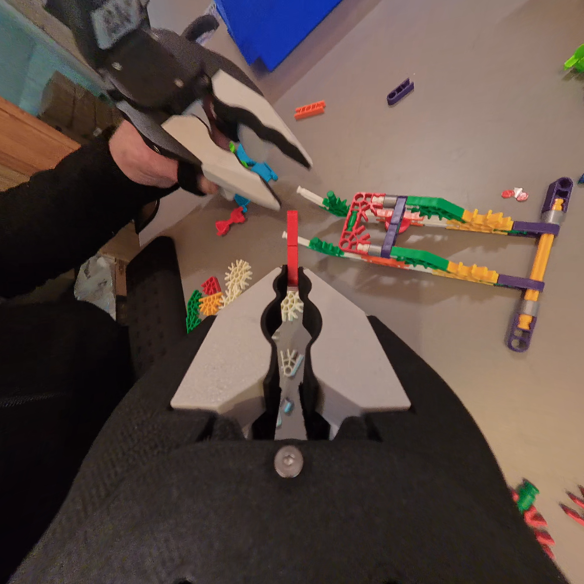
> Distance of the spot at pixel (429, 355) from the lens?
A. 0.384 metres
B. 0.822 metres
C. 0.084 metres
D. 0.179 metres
D
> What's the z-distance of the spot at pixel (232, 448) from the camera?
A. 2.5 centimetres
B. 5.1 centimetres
B
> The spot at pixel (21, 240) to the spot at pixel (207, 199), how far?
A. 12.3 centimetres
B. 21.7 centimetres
B
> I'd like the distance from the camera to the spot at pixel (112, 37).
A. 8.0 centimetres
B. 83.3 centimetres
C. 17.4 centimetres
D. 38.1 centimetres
C
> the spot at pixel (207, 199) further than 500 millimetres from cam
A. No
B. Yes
A
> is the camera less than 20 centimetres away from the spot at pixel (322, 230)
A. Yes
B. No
B
